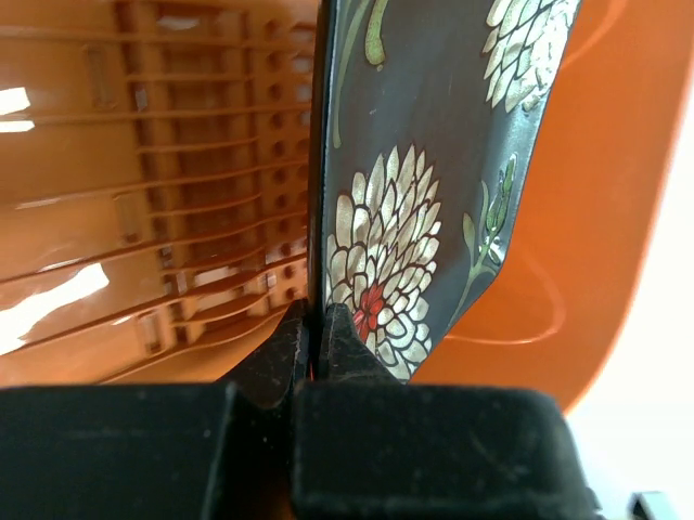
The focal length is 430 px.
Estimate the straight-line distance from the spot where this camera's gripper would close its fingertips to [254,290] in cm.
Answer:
12.2

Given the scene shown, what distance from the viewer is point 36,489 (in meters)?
0.03

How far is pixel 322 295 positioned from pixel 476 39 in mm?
120

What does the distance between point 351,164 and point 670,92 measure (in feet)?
0.74

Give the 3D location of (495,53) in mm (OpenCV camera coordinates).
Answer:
(66, -89, 179)

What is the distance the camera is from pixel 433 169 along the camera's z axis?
0.600ft

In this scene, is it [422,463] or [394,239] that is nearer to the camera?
[422,463]

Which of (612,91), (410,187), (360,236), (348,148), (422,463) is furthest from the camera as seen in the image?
(612,91)

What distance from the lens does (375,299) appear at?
7.06 inches

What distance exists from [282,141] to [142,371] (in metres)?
0.15

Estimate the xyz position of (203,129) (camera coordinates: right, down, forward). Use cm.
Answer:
(-6.8, -6.8, 21.4)

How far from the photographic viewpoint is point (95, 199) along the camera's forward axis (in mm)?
191

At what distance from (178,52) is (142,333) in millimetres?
140

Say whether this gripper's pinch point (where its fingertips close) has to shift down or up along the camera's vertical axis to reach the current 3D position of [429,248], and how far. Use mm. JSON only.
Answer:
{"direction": "up", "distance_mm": 24}

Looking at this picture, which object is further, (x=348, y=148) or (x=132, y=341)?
(x=132, y=341)

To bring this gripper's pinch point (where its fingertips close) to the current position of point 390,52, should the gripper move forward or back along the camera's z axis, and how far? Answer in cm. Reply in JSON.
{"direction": "back", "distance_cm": 1.8}

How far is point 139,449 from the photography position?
3.1 centimetres

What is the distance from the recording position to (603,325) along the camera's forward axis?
0.29 m

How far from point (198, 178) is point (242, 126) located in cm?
3.7

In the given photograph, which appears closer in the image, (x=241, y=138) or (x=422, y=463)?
(x=422, y=463)

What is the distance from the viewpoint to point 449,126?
0.588 feet

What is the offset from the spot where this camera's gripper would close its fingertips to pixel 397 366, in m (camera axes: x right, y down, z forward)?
(0.034, 0.034, 0.062)

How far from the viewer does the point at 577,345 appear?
29.8 cm

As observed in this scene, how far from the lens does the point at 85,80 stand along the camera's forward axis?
176 mm

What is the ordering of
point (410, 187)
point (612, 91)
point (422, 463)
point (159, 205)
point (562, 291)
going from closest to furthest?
point (422, 463) < point (410, 187) < point (159, 205) < point (612, 91) < point (562, 291)

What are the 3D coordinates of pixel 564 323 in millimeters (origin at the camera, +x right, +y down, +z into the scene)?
(164, 43, 308)

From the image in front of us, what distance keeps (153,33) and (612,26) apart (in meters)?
0.25
